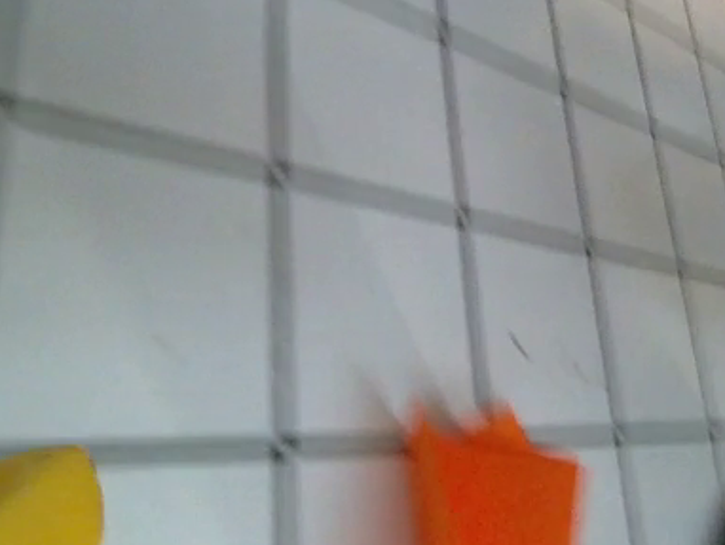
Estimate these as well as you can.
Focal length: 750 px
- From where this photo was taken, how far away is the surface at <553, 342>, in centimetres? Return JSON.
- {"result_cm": 36.6}
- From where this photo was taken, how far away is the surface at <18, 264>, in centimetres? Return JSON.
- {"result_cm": 22.1}
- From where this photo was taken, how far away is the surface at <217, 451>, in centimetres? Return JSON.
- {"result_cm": 24.5}
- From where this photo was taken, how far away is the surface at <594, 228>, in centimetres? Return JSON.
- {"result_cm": 41.6}
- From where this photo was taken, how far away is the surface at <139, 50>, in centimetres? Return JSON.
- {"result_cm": 26.1}
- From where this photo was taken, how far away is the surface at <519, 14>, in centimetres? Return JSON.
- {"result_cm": 42.2}
